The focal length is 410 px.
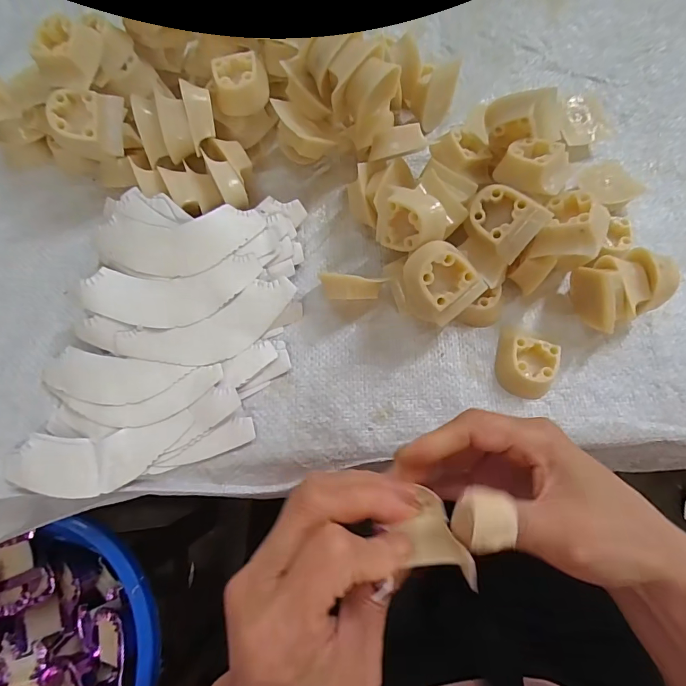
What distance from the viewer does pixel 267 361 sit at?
0.896 feet

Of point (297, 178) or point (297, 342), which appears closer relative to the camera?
point (297, 342)

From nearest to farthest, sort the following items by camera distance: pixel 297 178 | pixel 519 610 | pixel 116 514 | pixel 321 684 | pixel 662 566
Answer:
pixel 321 684 < pixel 662 566 < pixel 297 178 < pixel 519 610 < pixel 116 514

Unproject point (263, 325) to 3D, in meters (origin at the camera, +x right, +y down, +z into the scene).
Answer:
(-0.054, -0.012, 0.279)

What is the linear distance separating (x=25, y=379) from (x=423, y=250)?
0.27 meters

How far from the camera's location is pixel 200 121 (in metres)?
0.28

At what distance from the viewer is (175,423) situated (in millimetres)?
262

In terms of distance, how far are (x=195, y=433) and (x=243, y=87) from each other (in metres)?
0.23

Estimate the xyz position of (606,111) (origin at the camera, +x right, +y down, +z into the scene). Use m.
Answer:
(0.220, -0.193, 0.345)

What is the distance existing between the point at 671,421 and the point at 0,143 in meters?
0.53

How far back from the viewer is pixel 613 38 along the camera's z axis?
375mm

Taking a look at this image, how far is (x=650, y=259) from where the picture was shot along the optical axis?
10.05 inches

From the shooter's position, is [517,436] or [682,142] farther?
[682,142]

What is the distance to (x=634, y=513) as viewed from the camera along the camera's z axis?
0.588ft

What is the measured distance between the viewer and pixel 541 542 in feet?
0.55

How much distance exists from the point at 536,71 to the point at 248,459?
0.39 meters

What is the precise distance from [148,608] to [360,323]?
0.27m

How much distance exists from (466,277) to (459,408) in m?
0.09

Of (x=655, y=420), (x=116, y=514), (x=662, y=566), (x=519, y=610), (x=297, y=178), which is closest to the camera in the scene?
(x=662, y=566)

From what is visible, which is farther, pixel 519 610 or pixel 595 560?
pixel 519 610

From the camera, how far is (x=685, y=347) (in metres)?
0.28

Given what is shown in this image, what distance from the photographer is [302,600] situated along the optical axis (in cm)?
14.2

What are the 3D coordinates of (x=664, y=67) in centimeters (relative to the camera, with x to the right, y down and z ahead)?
(28.1, -24.1, 36.2)
